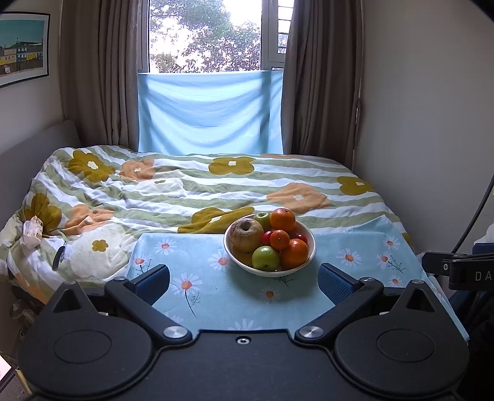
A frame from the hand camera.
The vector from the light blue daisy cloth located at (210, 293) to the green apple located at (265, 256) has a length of 12.5 cm.
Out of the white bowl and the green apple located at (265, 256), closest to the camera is the green apple.
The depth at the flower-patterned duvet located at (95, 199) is 100.9 cm.
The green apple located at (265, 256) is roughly 5.2 cm across.
